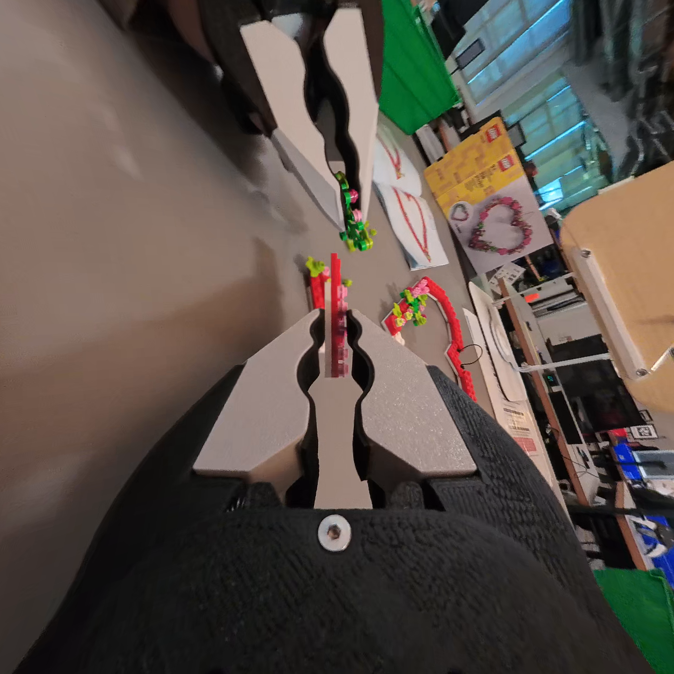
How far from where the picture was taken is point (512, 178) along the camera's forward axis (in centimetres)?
50.1

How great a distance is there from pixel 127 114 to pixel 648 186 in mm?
625

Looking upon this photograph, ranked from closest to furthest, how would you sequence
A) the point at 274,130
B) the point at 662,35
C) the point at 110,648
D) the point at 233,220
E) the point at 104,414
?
the point at 110,648
the point at 104,414
the point at 274,130
the point at 233,220
the point at 662,35

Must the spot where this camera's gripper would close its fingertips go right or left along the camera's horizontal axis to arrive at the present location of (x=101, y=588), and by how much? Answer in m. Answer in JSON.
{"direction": "left", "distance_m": 0.039}

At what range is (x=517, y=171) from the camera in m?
0.49

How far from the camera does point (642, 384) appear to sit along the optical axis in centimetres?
42.4

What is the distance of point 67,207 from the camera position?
4.44 inches

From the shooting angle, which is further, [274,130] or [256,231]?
[256,231]

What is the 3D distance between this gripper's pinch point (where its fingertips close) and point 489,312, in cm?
51.5

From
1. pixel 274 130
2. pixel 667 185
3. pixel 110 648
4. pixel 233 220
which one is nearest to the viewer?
pixel 110 648

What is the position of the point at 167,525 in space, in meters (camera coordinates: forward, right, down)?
(0.055, -0.033, 0.037)

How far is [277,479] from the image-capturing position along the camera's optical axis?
6.9 cm

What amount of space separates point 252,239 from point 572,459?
174.2 cm

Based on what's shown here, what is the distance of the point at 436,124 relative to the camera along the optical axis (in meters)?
2.18

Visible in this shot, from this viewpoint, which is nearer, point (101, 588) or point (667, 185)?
point (101, 588)

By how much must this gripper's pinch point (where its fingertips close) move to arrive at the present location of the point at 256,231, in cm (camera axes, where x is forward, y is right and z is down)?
(3.1, -5.2, -5.5)

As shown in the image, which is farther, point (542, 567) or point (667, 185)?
point (667, 185)

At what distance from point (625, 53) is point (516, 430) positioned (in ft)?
25.90

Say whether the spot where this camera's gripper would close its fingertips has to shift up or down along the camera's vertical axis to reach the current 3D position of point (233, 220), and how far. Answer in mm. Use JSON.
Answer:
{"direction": "up", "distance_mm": 58}

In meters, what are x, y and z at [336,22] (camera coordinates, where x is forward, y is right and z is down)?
(0.142, 0.000, -0.158)

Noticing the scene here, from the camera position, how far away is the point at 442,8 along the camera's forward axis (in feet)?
6.16

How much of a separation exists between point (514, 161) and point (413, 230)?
0.27m

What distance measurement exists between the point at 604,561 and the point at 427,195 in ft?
5.68

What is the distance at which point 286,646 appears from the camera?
3.9 centimetres

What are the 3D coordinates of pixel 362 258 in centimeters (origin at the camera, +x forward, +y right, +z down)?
(27.4, 2.5, -7.6)

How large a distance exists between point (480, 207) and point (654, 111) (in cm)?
747.8

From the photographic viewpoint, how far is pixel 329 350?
0.14m
